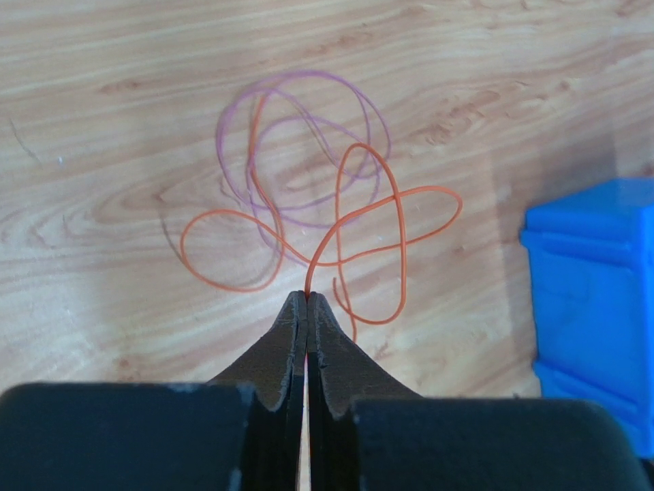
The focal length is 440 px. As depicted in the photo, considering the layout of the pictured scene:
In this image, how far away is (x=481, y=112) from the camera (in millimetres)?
374

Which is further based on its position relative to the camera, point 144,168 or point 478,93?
point 478,93

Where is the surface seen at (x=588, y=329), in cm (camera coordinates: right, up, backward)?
(22.2, -7.1, -38.1)

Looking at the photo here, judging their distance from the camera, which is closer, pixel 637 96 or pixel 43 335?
pixel 43 335

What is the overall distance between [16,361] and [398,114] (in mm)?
305

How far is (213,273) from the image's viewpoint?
296 millimetres

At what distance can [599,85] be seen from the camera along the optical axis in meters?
0.431

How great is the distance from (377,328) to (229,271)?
13.2 centimetres

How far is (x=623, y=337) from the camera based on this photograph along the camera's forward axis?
0.352 metres

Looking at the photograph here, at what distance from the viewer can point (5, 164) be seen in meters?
0.236

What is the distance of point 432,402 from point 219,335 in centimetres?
28.8

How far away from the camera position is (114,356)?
276 mm

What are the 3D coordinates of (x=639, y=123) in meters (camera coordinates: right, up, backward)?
(0.321, 0.125, -0.465)

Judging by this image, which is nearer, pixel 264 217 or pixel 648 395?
pixel 264 217

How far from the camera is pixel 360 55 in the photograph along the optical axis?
1.045ft

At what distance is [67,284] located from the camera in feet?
0.848

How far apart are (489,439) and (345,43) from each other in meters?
0.321

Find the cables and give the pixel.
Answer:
[314,219]
